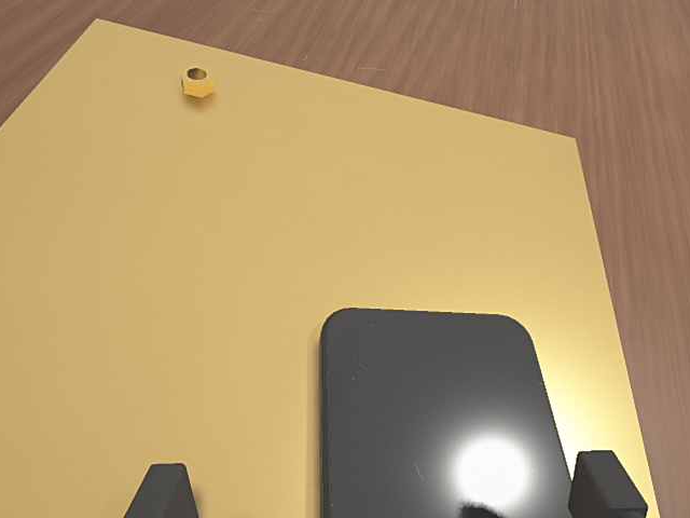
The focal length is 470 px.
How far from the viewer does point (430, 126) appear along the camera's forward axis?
0.736 feet

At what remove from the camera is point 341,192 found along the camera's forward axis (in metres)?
0.191

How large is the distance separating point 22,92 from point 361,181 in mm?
139

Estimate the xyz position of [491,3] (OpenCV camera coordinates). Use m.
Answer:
(0.096, -0.168, 0.308)

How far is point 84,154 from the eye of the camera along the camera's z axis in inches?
7.04

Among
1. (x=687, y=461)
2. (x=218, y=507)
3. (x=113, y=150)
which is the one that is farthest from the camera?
(x=113, y=150)

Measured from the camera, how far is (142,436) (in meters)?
0.128

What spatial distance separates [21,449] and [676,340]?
8.56 inches

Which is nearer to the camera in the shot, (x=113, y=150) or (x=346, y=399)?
(x=346, y=399)

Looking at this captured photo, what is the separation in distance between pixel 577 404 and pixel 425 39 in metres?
0.210

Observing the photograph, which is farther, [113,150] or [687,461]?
[113,150]

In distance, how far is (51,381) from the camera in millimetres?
133

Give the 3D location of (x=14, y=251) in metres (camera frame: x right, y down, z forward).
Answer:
(-0.104, -0.002, 0.152)

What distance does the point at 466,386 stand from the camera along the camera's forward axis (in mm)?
143

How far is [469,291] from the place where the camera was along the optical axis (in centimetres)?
17.4

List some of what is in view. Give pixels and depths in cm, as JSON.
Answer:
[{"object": "nut", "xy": [196, 80], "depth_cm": 20.3}]

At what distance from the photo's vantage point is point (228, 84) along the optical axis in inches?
8.49

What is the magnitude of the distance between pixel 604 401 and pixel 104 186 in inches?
7.49
